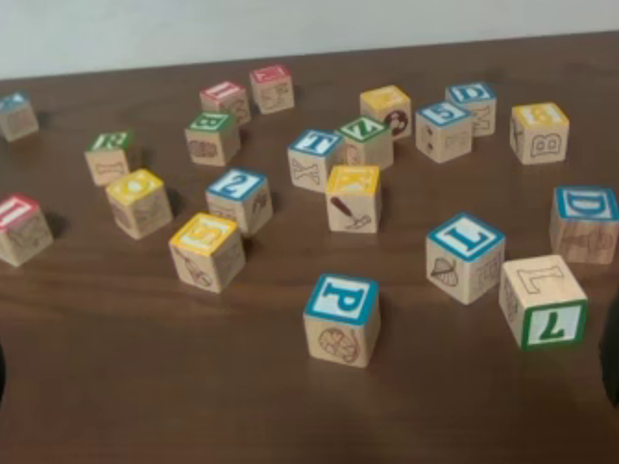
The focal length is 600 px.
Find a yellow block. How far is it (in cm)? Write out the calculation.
Location: (351, 178)
Edges: (329, 181), (377, 181)
Apparent size = 377 − 329 = 48 px
True size ≈ 2.9 cm
Distance from the camera = focal length × true size ÷ apparent size = 600 × 2.9 ÷ 48 = 36.2 cm
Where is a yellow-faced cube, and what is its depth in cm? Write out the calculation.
Location: (207, 243)
Edges: (181, 279), (236, 224)
Apparent size = √((236 − 181)² + (279 − 224)²) = 78 px
True size ≈ 4.7 cm
Distance from the camera = focal length × true size ÷ apparent size = 600 × 4.7 ÷ 78 = 36.2 cm
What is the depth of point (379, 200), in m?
0.37
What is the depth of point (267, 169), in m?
0.45
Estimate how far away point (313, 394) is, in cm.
28.1
